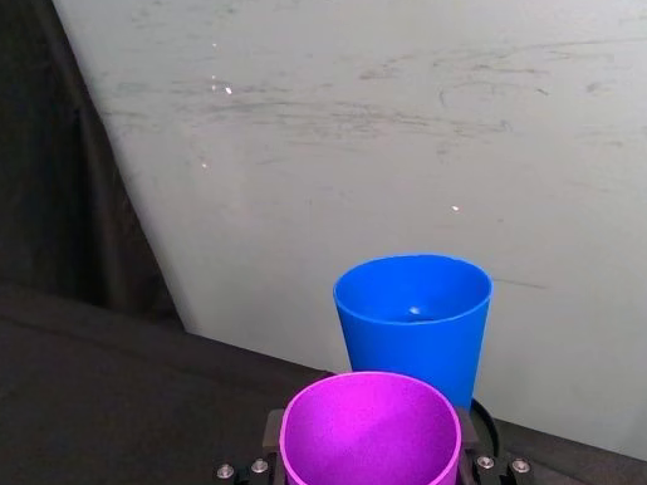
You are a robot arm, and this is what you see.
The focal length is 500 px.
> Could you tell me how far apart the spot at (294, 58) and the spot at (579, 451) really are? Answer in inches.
roughly 20.2 inches
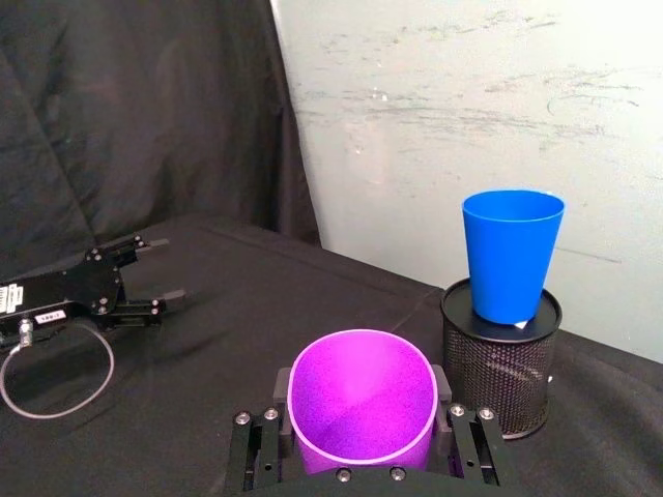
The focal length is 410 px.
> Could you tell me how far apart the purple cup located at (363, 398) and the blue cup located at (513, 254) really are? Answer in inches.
roughly 5.8 inches
